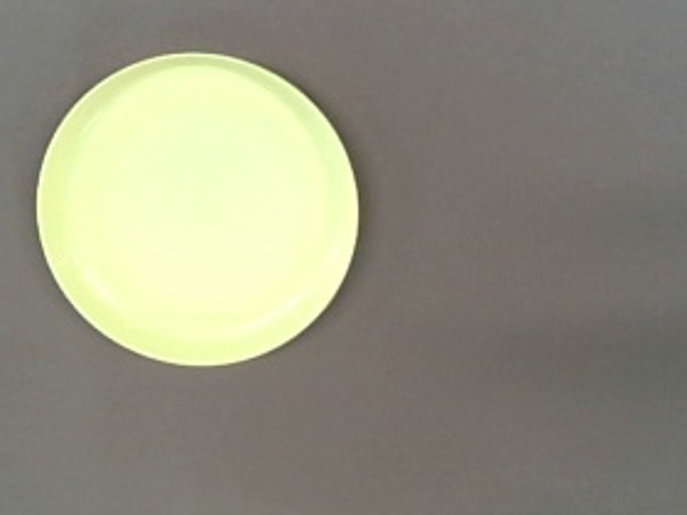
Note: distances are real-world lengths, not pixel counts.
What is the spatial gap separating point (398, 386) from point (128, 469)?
0.593 ft

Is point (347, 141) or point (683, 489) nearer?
point (347, 141)

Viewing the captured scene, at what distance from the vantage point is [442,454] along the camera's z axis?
60.9cm

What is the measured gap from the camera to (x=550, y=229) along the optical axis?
57.1cm

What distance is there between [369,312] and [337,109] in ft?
0.412

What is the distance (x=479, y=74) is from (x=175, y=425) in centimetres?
28.5

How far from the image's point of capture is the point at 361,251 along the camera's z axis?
0.571 m

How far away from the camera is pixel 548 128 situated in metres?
0.553

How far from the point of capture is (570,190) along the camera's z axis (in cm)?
56.4

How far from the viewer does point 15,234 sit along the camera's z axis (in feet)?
1.841

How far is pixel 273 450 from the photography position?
60.6 centimetres

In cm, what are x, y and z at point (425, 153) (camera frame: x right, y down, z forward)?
(4.7, -6.1, 55.5)

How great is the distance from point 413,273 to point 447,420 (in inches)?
3.90

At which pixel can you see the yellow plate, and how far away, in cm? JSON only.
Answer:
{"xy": [197, 212], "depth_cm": 55.7}

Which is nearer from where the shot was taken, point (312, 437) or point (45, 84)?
point (45, 84)

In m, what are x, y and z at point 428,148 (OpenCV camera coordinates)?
(0.048, -0.064, 0.554)

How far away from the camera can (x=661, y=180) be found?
1.850 feet

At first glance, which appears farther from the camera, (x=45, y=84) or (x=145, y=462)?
(x=145, y=462)
